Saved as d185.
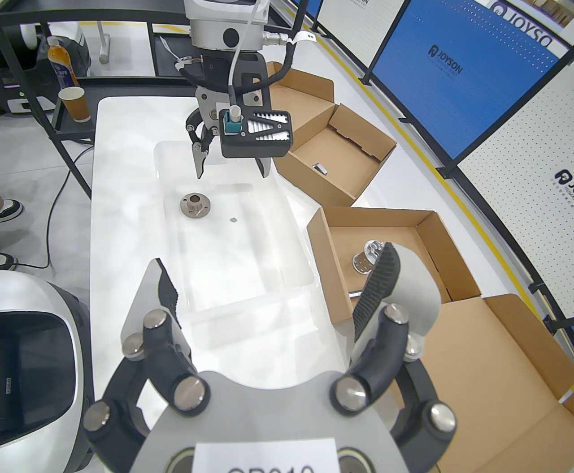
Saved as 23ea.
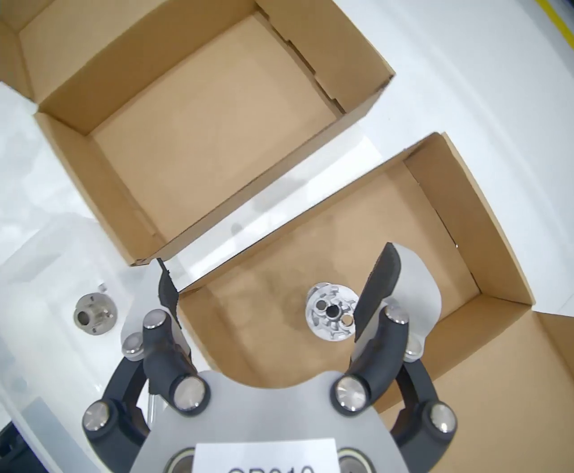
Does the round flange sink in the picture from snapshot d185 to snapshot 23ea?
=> yes
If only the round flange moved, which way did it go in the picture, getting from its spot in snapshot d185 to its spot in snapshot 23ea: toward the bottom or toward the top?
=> toward the bottom
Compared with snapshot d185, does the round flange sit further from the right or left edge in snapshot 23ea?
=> right
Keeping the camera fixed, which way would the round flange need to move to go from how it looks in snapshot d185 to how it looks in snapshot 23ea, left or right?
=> left
